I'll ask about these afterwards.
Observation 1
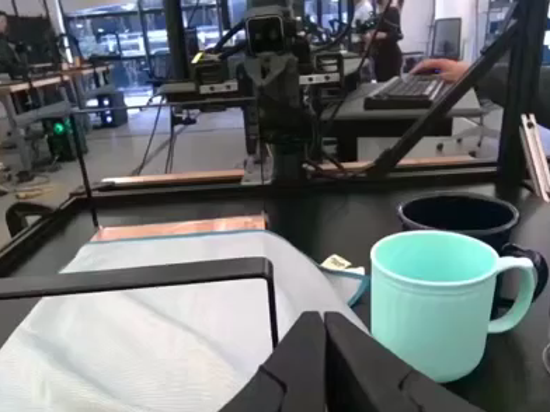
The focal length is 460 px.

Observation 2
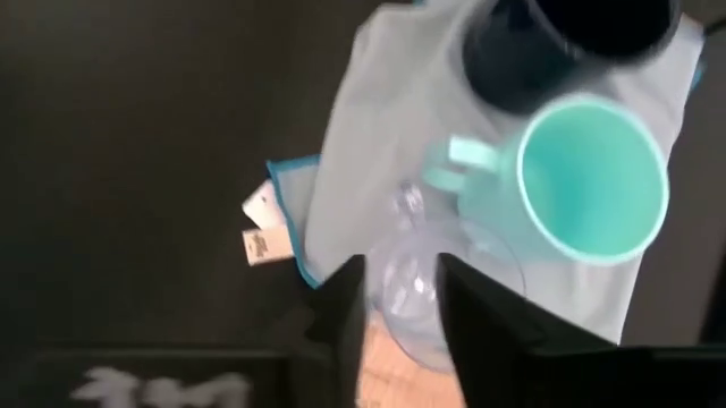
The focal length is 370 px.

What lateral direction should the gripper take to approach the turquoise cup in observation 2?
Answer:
right
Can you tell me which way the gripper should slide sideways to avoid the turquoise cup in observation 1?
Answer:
left
